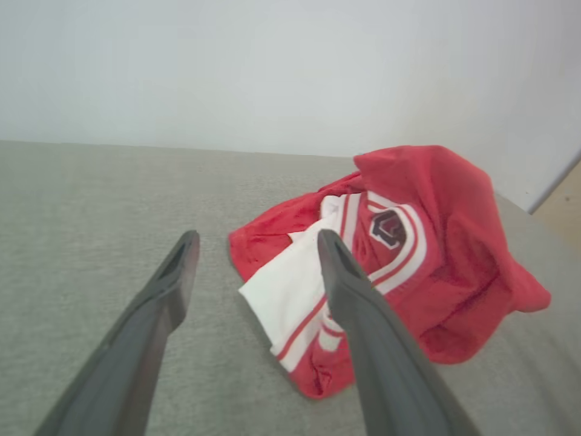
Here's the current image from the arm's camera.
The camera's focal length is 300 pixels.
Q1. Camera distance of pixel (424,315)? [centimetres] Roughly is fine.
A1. ~20 centimetres

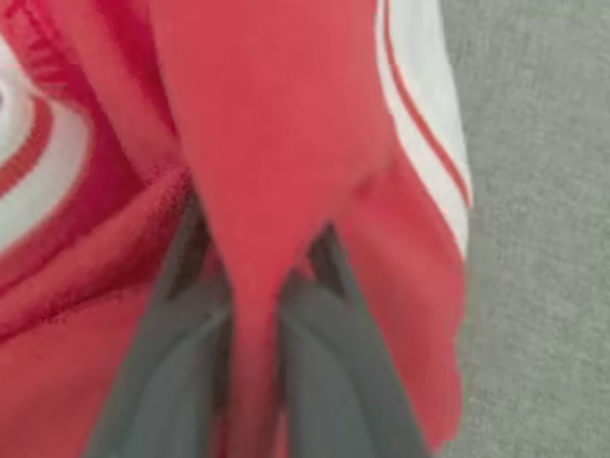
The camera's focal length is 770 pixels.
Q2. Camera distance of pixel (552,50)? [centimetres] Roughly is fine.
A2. ~23 centimetres

